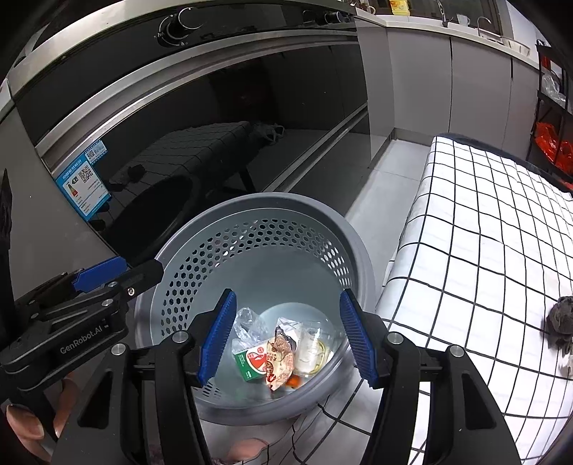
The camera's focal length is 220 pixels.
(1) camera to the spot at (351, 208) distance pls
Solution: Looks like 0.872 m.
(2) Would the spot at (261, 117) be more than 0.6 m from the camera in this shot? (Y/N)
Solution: N.
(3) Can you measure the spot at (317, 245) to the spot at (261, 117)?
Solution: It's about 0.249 m.
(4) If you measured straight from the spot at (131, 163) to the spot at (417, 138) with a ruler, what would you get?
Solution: Around 1.424 m.
